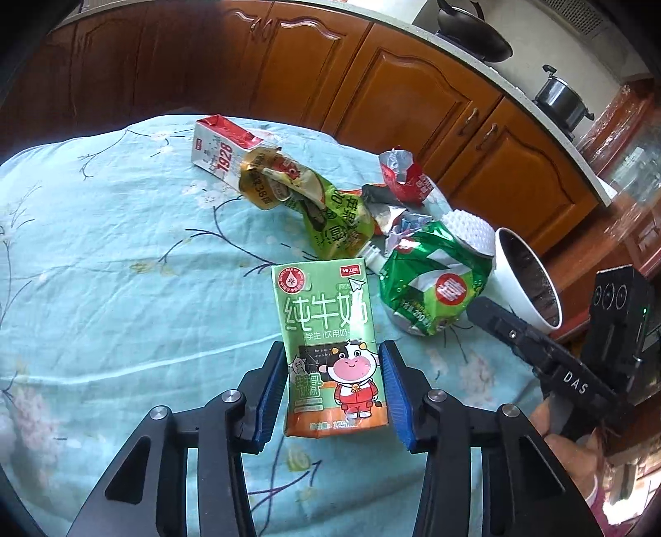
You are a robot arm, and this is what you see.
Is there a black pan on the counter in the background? Yes, a black pan is up on the counter in the background.
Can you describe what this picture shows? A gripper is positioned around a carton on a flowered cloth, with several packages and a white container behind it and wooden kitchen cabinets in the background.
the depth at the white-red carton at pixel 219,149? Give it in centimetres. 20.2
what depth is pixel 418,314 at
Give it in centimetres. 18.9
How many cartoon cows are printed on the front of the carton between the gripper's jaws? There is one cartoon cow on the front of the carton.
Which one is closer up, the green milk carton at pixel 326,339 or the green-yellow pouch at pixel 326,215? green milk carton
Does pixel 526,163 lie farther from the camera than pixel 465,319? Yes
